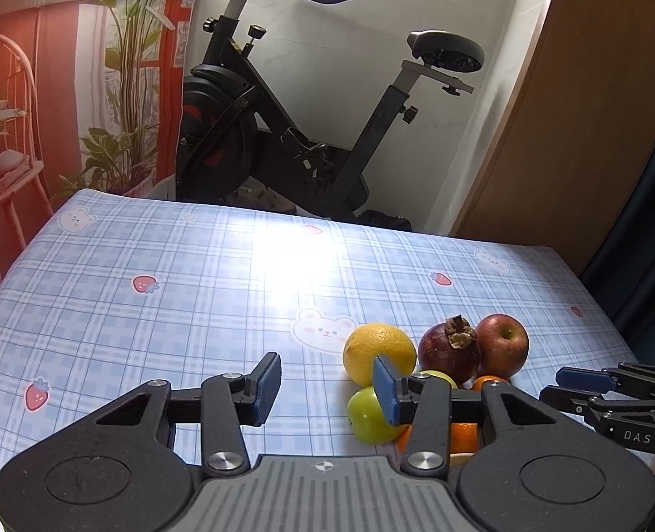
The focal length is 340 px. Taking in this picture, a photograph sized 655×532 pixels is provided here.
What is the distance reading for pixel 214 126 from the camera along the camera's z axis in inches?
38.80

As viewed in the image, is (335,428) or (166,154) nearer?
(335,428)

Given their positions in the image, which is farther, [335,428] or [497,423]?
[335,428]

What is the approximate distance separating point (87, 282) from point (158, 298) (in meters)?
0.09

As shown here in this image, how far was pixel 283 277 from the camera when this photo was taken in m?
0.36

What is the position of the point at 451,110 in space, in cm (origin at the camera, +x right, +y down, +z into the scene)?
(43.2, -54.6, 104.2)

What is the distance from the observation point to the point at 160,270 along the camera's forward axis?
0.32 m

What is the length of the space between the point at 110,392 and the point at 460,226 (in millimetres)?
653

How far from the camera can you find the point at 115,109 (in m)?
0.67

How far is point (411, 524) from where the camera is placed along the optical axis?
0.135ft

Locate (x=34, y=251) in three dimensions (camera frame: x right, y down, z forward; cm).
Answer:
(-34.8, -2.1, 29.1)

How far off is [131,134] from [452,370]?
919 mm

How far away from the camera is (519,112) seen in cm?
48.7

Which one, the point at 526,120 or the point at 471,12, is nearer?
the point at 526,120

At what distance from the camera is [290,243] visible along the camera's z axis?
407mm

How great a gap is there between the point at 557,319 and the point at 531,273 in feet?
0.34

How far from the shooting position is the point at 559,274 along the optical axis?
1.701 ft

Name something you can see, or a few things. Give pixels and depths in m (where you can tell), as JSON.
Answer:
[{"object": "exercise bike", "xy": [271, 113], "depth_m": 0.945}, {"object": "green fruit", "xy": [371, 415], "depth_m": 0.213}, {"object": "wooden panel", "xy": [582, 122], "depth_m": 0.444}, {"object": "lemon", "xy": [378, 350]}]
